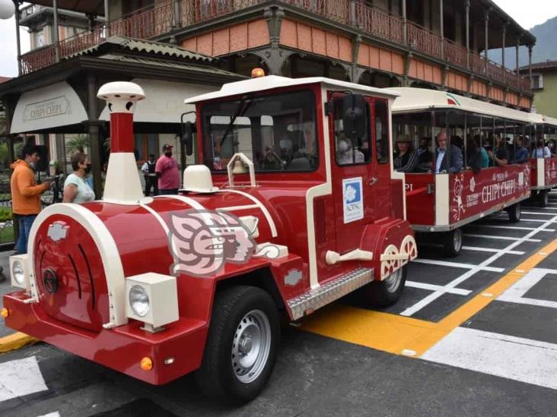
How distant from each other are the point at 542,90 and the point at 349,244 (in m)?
42.8

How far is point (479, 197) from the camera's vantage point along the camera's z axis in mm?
8922

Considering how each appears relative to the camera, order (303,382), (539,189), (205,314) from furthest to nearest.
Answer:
(539,189)
(303,382)
(205,314)

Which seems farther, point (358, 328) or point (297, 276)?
point (358, 328)

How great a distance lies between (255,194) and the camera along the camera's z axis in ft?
14.3

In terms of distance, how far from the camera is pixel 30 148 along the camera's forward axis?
6.98m

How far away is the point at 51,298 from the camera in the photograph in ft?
11.5

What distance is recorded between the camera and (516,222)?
11.7 m

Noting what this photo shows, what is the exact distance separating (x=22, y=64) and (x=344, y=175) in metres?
12.5

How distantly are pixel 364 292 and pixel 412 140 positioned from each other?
162 inches

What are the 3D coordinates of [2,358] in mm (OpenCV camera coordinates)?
(-2521, 1370, 4520)

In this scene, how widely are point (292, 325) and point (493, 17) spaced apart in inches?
995

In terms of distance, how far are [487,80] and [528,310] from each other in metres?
21.4

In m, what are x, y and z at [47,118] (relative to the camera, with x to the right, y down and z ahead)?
(-3.79, -1.47, 8.11)

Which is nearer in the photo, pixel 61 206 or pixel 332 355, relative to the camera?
pixel 61 206

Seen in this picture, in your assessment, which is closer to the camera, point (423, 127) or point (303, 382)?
point (303, 382)

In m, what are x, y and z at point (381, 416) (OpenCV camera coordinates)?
(0.69, 1.39, 3.31)

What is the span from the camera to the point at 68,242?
329cm

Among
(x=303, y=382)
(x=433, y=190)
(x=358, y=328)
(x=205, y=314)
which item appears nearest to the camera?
(x=205, y=314)

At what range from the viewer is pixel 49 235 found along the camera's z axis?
11.2 ft

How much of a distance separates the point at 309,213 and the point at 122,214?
1602 mm

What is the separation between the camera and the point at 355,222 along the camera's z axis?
4.98 metres

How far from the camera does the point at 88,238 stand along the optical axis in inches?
124
